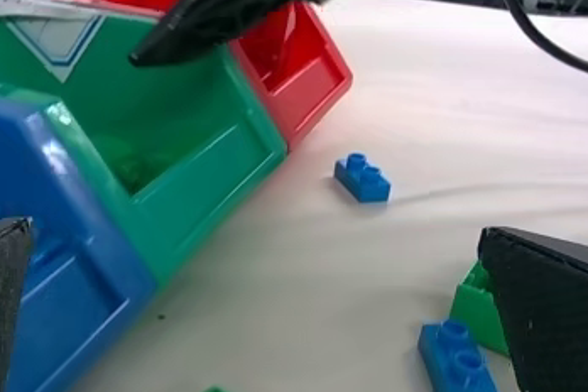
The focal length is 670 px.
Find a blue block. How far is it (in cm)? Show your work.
Pixel: (462, 382)
Opposite edges: (431, 378), (485, 359)
Apparent span = √((485 − 431)² + (378 − 359)²) = 57 px
True span ≈ 1.8 cm
Depth = focal length × true span / apparent span = 670 × 1.8 / 57 = 21.2 cm
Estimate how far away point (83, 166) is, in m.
0.201
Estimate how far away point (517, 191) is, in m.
0.345
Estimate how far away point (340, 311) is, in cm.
25.1
